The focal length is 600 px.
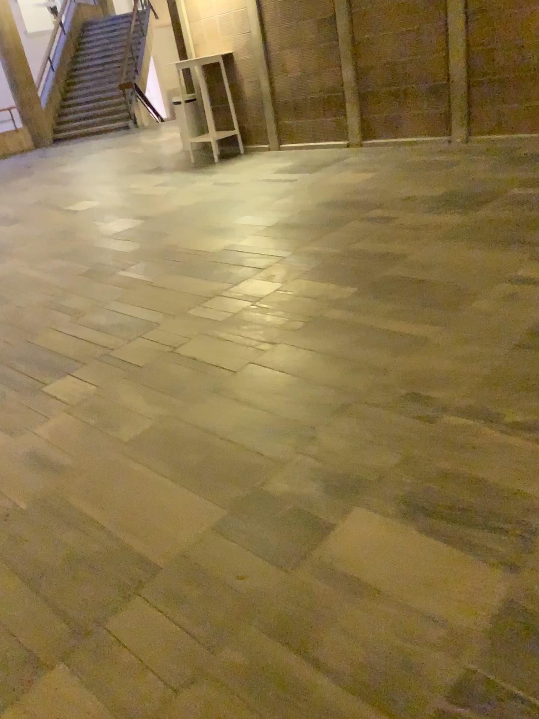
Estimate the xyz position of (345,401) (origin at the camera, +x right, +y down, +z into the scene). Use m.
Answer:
(0.28, 0.18, 2.18)

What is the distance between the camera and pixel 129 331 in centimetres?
312

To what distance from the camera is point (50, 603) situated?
5.12 ft

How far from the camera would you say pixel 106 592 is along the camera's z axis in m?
1.56

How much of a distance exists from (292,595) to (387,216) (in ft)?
10.4

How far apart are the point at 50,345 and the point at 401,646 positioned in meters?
2.44

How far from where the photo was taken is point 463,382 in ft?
7.04

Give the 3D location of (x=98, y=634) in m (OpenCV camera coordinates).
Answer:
(-0.41, 0.69, 1.45)

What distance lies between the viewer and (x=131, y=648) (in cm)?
140

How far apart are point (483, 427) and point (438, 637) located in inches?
31.1

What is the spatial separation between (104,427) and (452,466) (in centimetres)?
130

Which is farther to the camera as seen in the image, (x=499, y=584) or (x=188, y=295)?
(x=188, y=295)

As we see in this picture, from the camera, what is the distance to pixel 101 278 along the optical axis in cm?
402

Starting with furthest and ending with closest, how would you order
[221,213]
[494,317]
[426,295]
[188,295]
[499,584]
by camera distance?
[221,213] → [188,295] → [426,295] → [494,317] → [499,584]

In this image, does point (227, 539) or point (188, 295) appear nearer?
point (227, 539)

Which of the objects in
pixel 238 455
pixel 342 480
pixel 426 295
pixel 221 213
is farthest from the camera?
pixel 221 213

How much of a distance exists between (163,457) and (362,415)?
71 centimetres

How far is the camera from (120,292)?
3.70 meters

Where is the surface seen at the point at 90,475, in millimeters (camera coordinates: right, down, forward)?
(-611, 421, 2041)

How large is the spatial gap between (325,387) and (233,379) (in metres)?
0.41

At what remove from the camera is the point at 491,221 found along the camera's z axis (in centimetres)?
365

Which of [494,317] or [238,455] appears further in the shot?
[494,317]

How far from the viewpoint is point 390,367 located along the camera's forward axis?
91.7 inches
